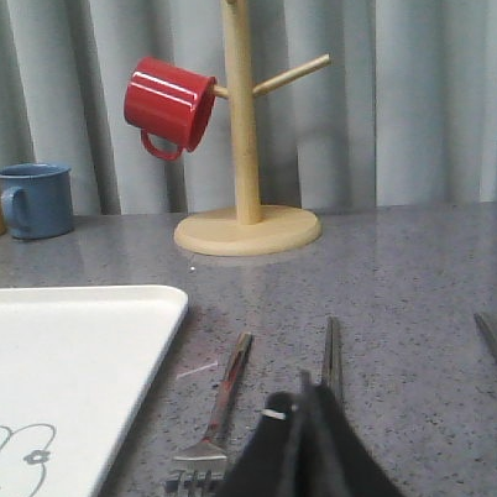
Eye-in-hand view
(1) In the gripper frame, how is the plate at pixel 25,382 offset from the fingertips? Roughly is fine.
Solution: 16 cm left, 11 cm down and 21 cm forward.
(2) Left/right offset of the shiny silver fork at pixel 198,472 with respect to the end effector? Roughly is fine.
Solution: 5 cm left.
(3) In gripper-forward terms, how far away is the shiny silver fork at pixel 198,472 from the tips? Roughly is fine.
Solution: Approx. 12 cm.
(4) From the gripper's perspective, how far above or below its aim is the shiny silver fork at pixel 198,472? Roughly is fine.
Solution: 11 cm down.
